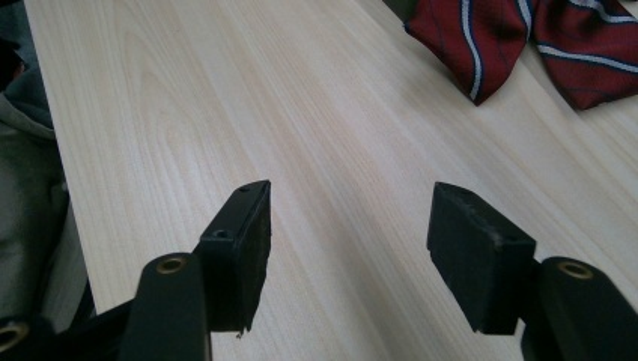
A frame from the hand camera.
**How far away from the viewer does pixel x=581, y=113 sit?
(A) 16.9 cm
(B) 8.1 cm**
A

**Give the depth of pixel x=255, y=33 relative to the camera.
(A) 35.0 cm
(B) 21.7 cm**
B

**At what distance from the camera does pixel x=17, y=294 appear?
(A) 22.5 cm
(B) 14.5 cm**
A

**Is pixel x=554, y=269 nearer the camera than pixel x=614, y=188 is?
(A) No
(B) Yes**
B

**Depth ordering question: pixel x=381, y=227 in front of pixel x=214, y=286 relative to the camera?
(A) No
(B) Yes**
A

